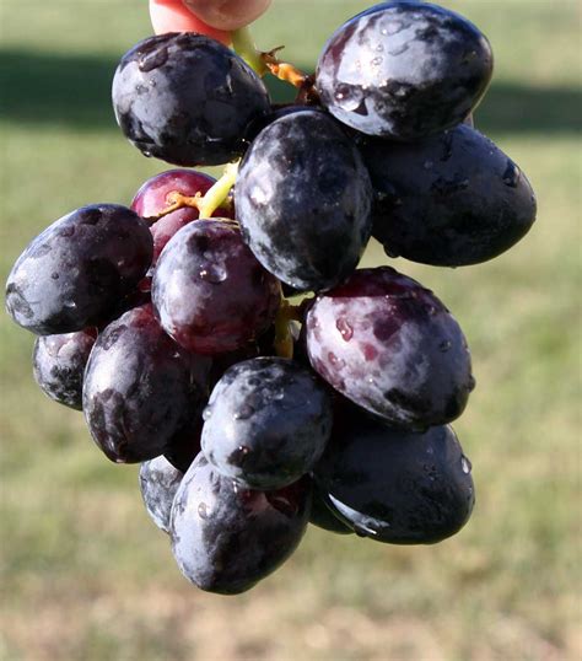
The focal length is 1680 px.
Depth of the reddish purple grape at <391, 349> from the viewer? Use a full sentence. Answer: The distance between the lens and the reddish purple grape at <391, 349> is 27.5 cm.
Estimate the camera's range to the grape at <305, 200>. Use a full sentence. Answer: From where the picture was taken, the grape at <305, 200> is about 27.1 cm away.
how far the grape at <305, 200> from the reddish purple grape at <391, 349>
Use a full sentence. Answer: In the real scene, the grape at <305, 200> and the reddish purple grape at <391, 349> are separated by 2.8 cm, point to point.
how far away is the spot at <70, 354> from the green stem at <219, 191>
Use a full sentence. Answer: Between the green stem at <219, 191> and the spot at <70, 354>, the distance is 4.4 cm.
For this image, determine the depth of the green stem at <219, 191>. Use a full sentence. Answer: The camera depth at the green stem at <219, 191> is 29.9 cm.
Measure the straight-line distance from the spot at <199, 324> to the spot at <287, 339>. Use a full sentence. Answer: The distance separating the spot at <199, 324> and the spot at <287, 339> is roughly 2.1 cm.
